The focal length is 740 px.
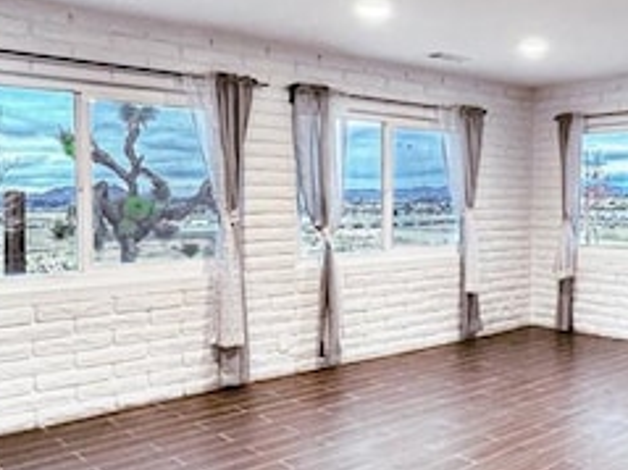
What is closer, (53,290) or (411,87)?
(53,290)

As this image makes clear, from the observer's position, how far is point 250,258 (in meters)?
5.68

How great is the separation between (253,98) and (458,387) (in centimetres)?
252

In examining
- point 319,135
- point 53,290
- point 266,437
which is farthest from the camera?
point 319,135

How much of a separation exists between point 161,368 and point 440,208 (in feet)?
9.57

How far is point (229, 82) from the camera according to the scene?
5519 mm

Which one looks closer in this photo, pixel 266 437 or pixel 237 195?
pixel 266 437

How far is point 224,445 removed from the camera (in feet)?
13.6

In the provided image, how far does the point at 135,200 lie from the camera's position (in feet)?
17.8

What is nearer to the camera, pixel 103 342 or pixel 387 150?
pixel 103 342

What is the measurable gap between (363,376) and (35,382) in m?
2.10

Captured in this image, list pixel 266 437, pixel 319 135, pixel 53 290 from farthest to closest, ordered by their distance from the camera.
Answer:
pixel 319 135
pixel 53 290
pixel 266 437

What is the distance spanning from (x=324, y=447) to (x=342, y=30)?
9.37 ft

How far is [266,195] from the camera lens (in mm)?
5766

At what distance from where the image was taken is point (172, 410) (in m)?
4.97

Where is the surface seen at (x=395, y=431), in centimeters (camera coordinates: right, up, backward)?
(46, -111, -415)

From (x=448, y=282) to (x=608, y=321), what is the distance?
1613mm

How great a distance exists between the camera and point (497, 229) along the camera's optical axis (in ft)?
23.6

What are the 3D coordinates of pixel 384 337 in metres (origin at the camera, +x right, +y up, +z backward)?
(0.62, -0.88, -6.40)

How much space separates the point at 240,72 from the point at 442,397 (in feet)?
8.84

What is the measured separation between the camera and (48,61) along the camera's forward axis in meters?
5.03

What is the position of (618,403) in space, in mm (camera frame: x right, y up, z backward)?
(1927, -1063, -4386)

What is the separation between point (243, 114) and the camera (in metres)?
5.57
